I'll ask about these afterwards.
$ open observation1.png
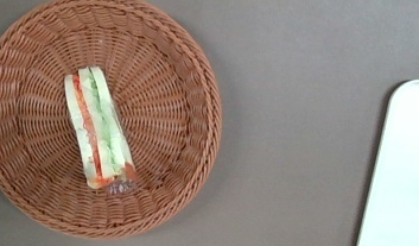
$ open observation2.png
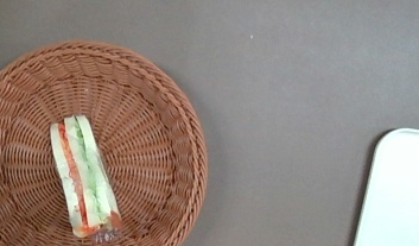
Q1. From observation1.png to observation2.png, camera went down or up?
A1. up

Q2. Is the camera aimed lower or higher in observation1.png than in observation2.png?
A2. lower

